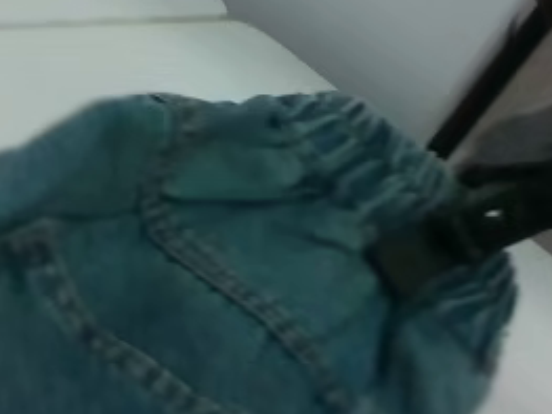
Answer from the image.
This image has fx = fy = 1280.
the surface at (x=158, y=385) distance to camera	39.8 centimeters
camera-to-surface at (x=242, y=57) distance	74.3 centimeters
depth at the surface at (x=91, y=5)	67.2 centimeters
the surface at (x=542, y=288) depth (from camera)	70.8 centimeters
farther target (the surface at (x=208, y=1), the surface at (x=64, y=76))	The surface at (x=208, y=1)
